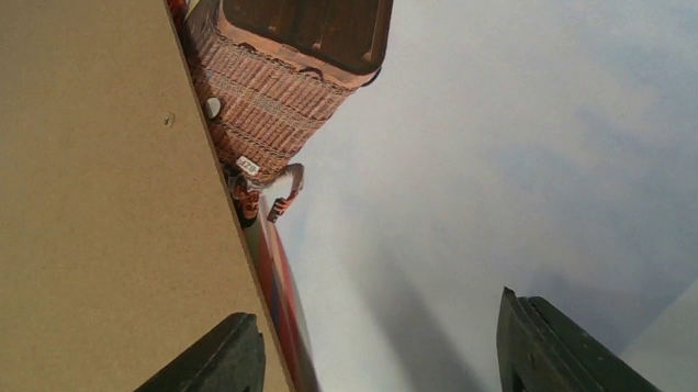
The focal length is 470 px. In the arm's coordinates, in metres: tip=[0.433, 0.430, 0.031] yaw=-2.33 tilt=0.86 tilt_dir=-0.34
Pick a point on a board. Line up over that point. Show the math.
Board: at (46, 179)
Where the gripper would land: (412, 337)
Offset right in the image ≈ -0.163 m
Offset up in the image ≈ 0.061 m
Image right, in the arm's axes = (cos(yaw), sin(yaw)) = (cos(-2.33), sin(-2.33)) = (-0.688, -0.725)
Image up, in the arm's axes = (-sin(yaw), cos(yaw)) = (0.725, -0.688)
Move = offset right · image right + offset up · image up = -0.163 · (-0.688, -0.725) + 0.061 · (0.725, -0.688) = (0.156, 0.076) m
Target = tip + move = (0.433, 0.430) + (0.156, 0.076) = (0.589, 0.506) m
Distance to move = √(0.156² + 0.076²) = 0.174 m
Lined up before moving (within 0.02 m)? 0.174 ≥ 0.02, so no
